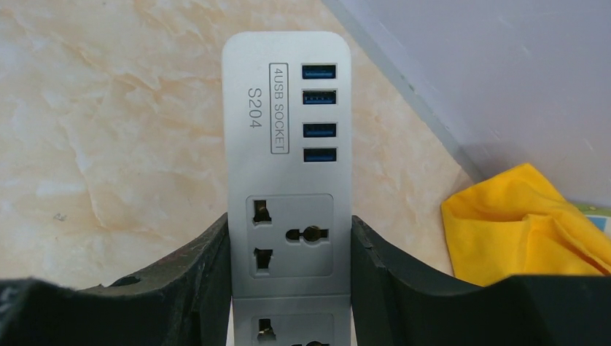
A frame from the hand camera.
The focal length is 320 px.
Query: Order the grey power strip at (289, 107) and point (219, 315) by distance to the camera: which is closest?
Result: Looking at the grey power strip at (289, 107) and point (219, 315), the camera sits closer to point (219, 315).
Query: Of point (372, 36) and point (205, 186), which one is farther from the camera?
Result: For point (205, 186) versus point (372, 36), the deeper object is point (372, 36).
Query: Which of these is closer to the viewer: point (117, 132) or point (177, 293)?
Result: Of point (117, 132) and point (177, 293), the camera is closer to point (177, 293).
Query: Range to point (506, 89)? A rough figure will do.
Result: From where the picture was taken, point (506, 89) is about 27 centimeters away.
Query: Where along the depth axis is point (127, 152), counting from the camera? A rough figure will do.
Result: As far as I can tell, point (127, 152) is 21 centimeters from the camera.
